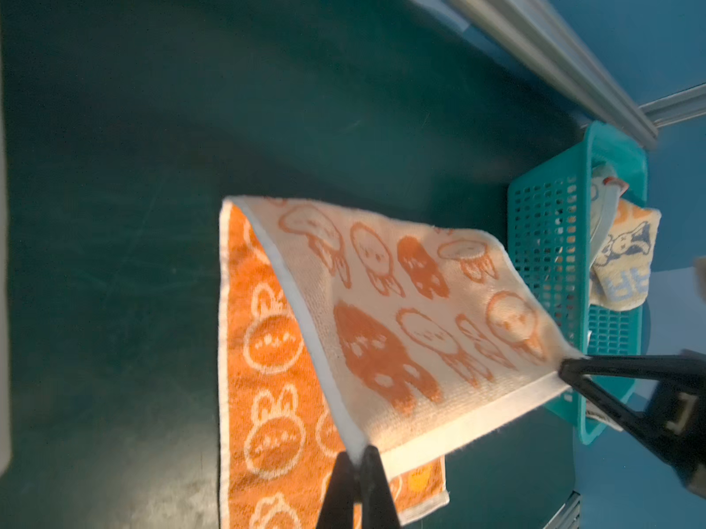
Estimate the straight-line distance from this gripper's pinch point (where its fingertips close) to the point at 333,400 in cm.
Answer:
2.6

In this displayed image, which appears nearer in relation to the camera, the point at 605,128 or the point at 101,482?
the point at 101,482

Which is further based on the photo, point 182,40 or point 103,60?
point 182,40

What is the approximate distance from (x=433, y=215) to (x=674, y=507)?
0.652 meters

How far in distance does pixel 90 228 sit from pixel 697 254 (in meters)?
0.791

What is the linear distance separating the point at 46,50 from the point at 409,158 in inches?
10.13

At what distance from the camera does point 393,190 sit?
0.290m

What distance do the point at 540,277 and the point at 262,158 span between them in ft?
1.108

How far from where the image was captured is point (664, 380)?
19.9 centimetres

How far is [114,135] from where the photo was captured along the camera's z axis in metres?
0.170

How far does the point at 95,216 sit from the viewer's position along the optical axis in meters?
0.167

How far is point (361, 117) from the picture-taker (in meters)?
0.266

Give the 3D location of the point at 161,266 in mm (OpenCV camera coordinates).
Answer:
(-118, 2, 185)

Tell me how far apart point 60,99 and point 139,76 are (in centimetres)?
4.0

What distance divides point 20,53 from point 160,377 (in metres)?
0.172

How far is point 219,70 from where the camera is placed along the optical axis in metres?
0.200

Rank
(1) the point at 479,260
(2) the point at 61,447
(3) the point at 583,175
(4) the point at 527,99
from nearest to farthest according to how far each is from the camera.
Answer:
(2) the point at 61,447, (1) the point at 479,260, (3) the point at 583,175, (4) the point at 527,99

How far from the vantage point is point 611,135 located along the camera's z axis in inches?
13.62

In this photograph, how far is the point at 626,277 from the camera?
0.416 m

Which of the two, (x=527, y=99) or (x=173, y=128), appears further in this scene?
(x=527, y=99)

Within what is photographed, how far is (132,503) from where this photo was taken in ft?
0.586

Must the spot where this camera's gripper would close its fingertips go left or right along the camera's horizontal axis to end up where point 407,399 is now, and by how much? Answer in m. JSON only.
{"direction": "right", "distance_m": 0.025}

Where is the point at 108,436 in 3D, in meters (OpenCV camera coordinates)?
(-0.143, 0.094, 0.171)

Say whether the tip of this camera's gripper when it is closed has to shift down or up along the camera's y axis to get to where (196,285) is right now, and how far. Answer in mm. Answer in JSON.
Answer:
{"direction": "up", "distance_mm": 40}

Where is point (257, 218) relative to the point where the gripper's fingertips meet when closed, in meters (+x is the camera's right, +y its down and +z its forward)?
(-0.058, -0.079, 0.088)

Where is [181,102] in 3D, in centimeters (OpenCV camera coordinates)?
(-10.7, -9.4, 18.9)

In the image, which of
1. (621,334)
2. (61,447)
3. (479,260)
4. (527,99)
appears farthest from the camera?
(621,334)
